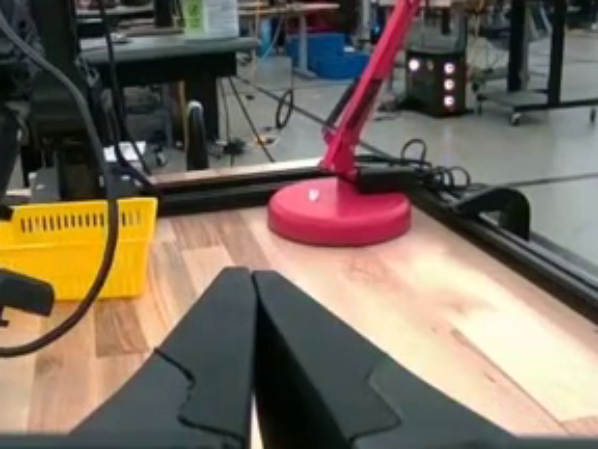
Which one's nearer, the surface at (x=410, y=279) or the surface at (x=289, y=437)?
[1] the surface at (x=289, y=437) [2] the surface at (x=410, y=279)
[1] the surface at (x=289, y=437)
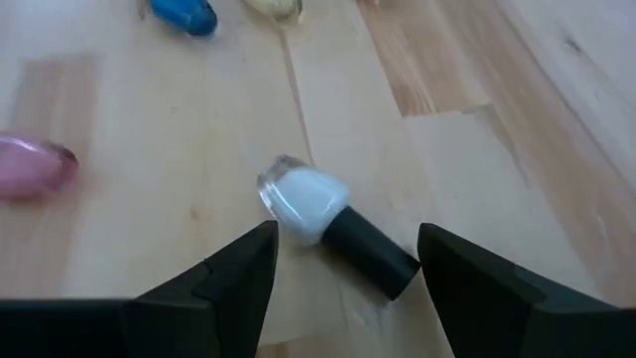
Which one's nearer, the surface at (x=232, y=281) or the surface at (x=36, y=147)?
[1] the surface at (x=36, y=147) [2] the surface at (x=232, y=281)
[2] the surface at (x=232, y=281)
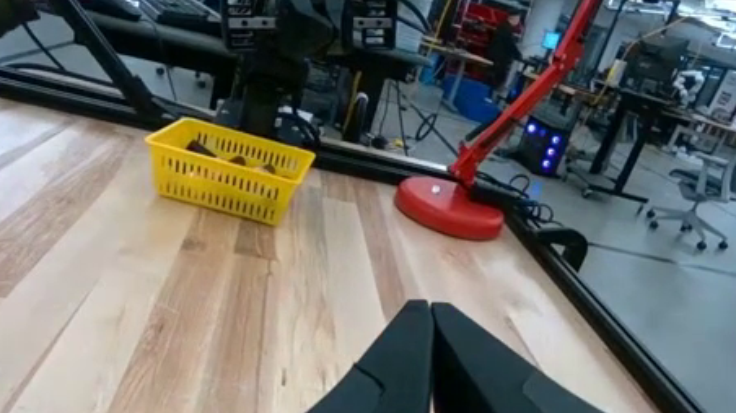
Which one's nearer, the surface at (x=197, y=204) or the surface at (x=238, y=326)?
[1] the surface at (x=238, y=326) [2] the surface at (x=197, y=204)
[1] the surface at (x=238, y=326)
